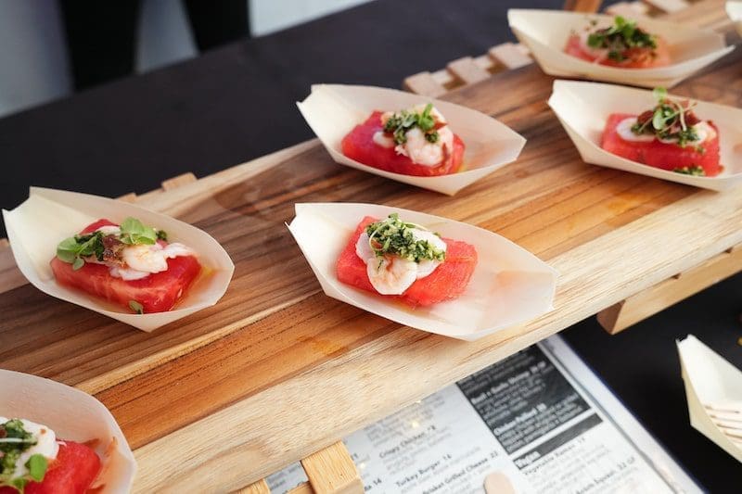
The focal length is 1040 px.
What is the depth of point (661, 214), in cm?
50.6
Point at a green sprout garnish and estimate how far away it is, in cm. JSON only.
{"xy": [99, 247], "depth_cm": 45.5}
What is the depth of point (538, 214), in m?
0.506
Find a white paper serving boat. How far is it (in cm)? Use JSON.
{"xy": [457, 318], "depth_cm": 46.0}
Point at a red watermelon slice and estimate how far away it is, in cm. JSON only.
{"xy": [423, 286], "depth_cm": 45.3}
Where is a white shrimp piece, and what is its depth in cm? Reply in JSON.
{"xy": [391, 274], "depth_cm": 45.1}
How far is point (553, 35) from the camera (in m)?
0.609
